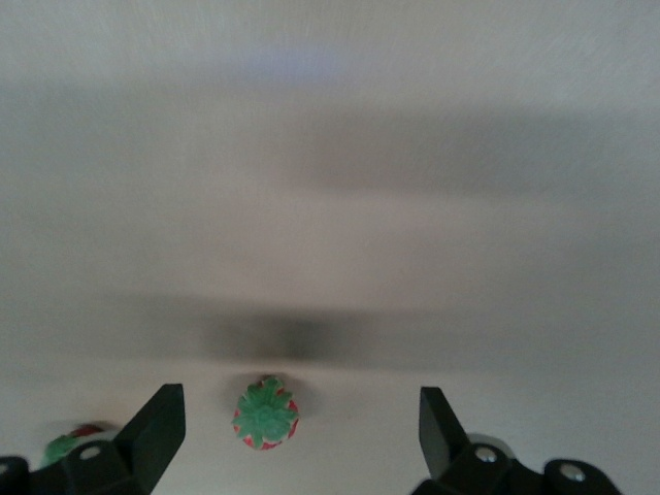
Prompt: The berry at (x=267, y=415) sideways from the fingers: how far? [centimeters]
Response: 2.1 centimeters left

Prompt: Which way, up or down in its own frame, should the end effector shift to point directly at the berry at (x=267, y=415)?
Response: Down

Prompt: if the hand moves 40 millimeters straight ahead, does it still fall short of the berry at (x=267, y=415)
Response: No

